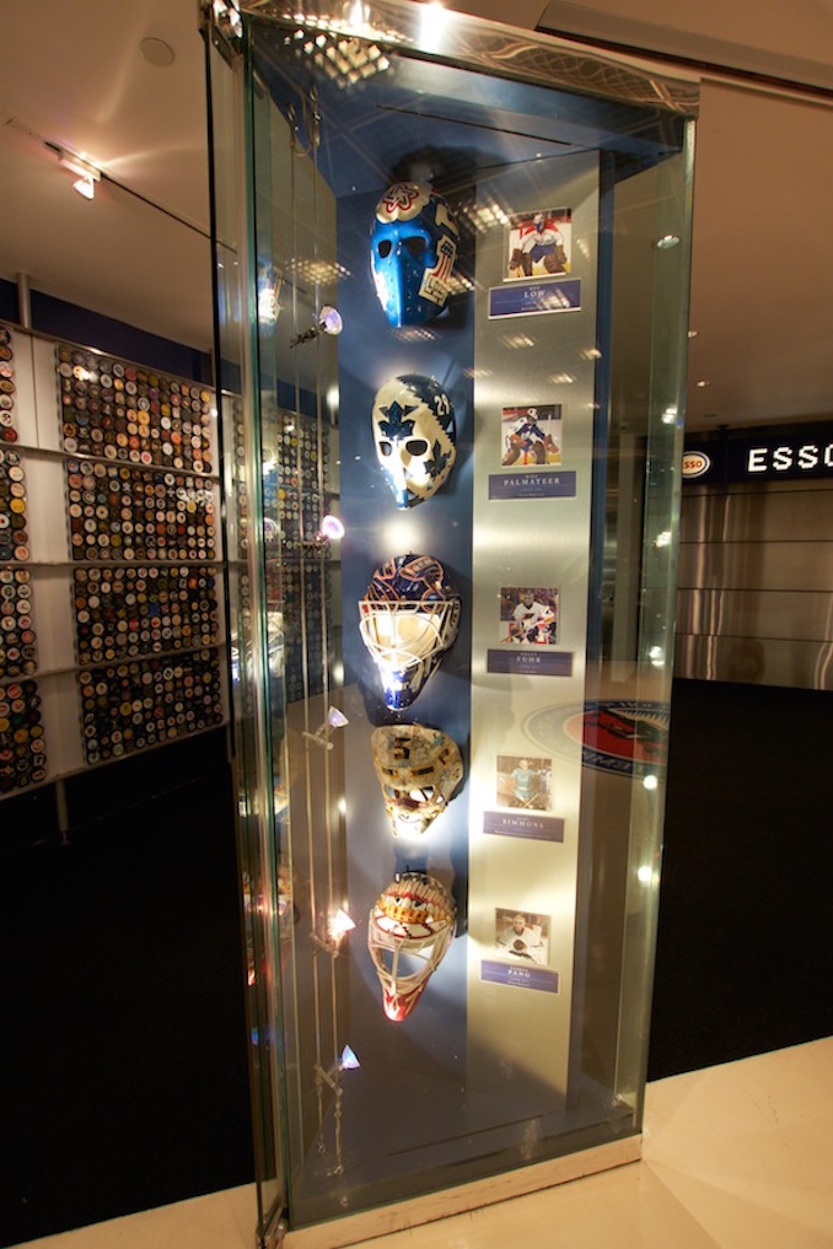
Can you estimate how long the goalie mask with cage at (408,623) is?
30 cm
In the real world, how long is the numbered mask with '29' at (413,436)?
25 cm
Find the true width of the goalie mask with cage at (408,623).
19 cm
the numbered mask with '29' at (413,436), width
16 cm
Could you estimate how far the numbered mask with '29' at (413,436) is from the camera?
133 cm
